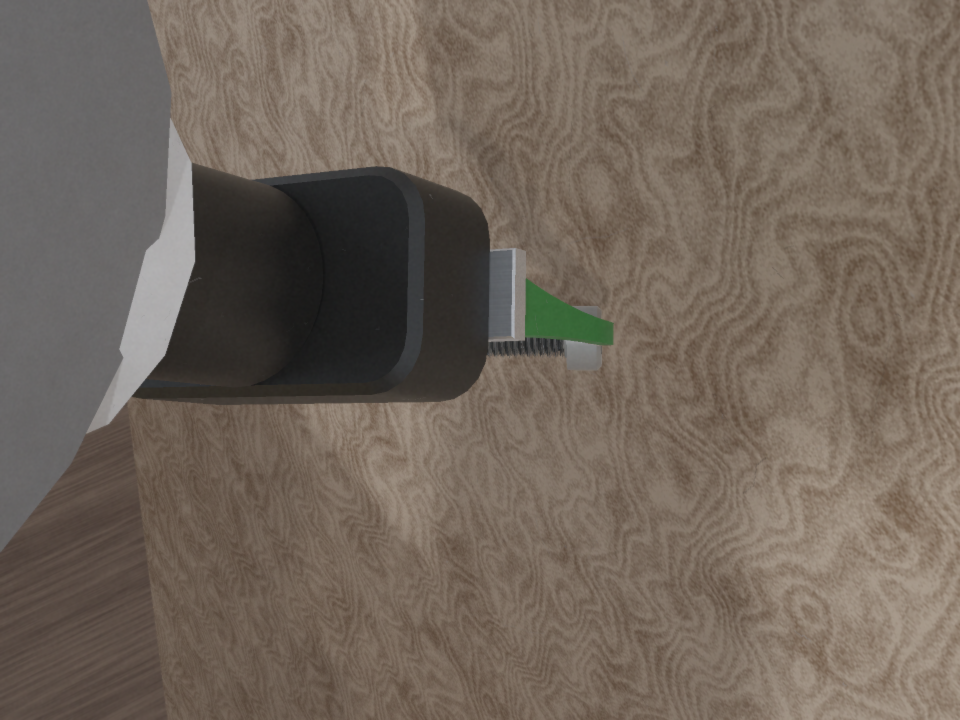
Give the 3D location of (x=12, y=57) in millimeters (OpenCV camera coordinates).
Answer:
(-58, -38, 182)

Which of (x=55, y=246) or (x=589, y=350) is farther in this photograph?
(x=589, y=350)

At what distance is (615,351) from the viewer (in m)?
0.489

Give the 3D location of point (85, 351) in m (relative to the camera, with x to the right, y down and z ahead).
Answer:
(-0.061, -0.001, 0.227)

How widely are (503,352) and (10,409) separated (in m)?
0.226

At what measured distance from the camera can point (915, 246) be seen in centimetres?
36.0

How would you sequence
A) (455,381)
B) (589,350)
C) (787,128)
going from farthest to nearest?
(589,350), (787,128), (455,381)

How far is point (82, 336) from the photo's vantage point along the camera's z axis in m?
0.224

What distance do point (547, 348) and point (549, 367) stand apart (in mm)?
109

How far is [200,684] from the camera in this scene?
1177 millimetres

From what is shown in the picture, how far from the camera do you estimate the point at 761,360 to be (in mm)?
426

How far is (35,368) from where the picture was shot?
0.701 ft

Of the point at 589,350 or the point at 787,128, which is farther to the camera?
the point at 589,350

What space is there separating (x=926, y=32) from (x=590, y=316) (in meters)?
0.113

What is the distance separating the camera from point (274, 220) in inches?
11.58

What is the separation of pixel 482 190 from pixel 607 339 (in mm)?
133

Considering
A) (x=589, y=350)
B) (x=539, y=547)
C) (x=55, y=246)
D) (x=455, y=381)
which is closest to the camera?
(x=55, y=246)

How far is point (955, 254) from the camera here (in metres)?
0.350

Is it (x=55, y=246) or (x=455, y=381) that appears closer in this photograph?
(x=55, y=246)

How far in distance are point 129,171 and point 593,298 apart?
282 millimetres

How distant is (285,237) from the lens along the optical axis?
295mm

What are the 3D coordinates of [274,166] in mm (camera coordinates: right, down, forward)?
(-93, -88, 665)

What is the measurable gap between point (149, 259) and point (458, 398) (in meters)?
0.367
